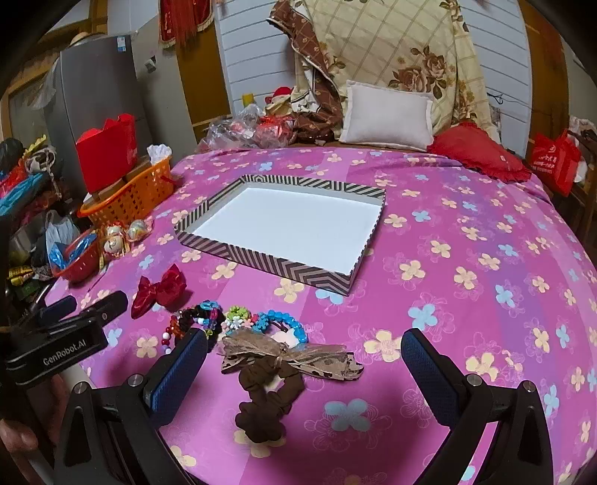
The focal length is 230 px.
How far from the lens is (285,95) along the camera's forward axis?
0.921 metres

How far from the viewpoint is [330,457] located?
14.5 centimetres

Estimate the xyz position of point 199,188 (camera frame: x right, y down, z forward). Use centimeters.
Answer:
(-29.3, -22.3, 59.8)

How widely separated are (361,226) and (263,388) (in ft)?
0.927

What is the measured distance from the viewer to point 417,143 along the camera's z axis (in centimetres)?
75.4

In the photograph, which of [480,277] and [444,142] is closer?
[480,277]

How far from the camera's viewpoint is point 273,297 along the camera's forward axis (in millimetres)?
283

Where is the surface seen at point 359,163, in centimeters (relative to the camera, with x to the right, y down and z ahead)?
(15.7, -27.0, 55.9)

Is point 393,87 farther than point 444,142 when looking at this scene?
Yes

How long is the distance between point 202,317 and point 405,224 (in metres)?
0.343

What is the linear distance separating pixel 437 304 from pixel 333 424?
0.593 ft

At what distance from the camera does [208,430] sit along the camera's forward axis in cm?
16.8

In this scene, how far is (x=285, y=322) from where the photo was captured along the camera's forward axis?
249mm

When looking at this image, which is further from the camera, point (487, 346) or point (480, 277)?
point (480, 277)

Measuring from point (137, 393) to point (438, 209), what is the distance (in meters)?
0.490

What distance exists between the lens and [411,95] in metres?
0.763

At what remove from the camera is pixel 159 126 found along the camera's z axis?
1262mm

